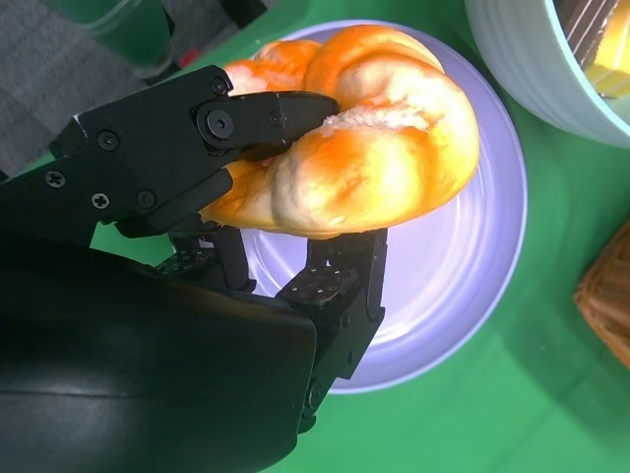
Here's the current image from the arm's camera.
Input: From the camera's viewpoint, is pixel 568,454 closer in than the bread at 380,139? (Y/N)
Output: N.
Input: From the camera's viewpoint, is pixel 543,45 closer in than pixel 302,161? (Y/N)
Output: N.
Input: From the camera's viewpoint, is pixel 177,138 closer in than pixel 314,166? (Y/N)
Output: Y.
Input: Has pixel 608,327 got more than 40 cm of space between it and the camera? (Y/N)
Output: N.
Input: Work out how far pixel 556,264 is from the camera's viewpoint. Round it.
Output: 27 cm.
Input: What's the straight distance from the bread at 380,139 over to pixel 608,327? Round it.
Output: 24 cm.
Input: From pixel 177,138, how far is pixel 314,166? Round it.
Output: 4 cm.
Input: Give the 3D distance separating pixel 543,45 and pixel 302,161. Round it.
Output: 12 cm.
